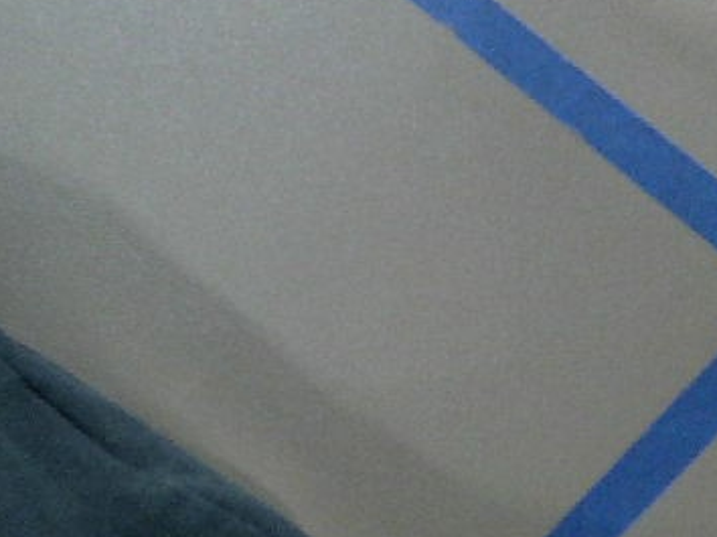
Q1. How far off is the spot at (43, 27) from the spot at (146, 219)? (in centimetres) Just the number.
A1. 5.1

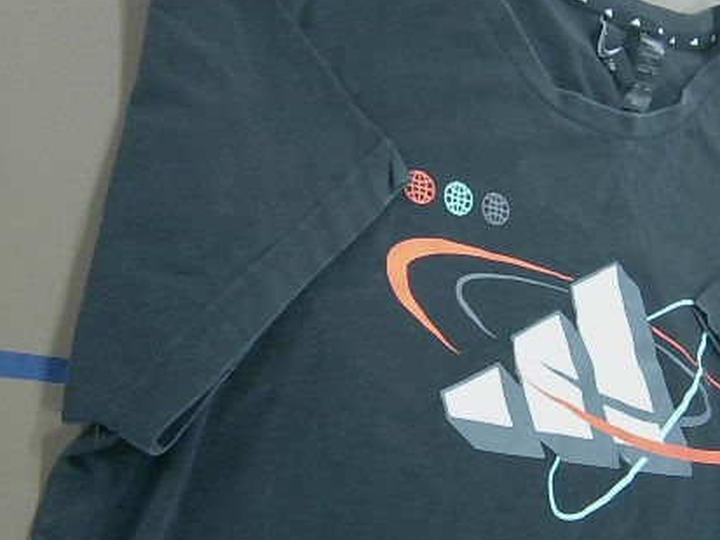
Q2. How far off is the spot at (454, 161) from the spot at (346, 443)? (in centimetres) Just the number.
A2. 15.8

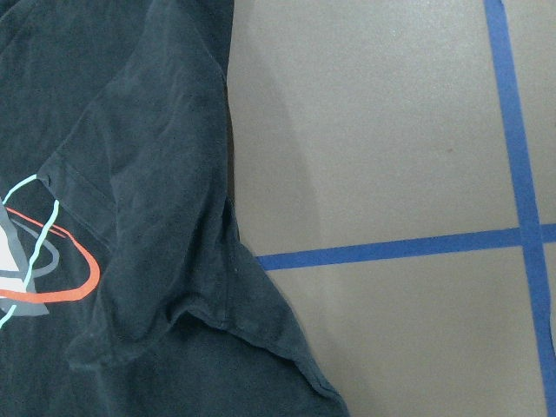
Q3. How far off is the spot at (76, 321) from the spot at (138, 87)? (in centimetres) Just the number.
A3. 16.9

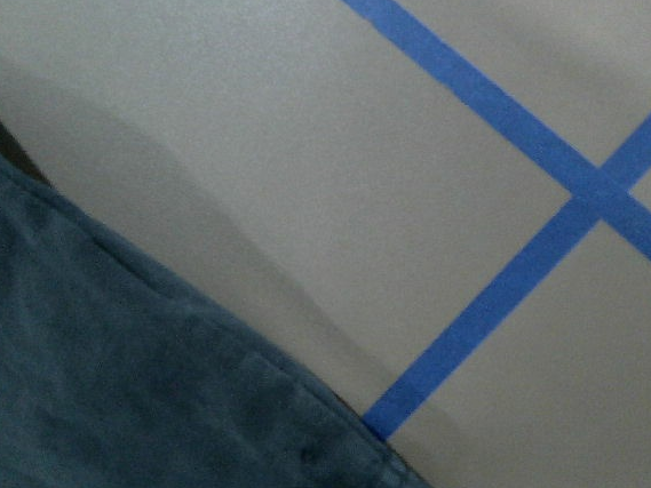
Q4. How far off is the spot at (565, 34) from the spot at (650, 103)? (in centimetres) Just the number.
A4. 3.1

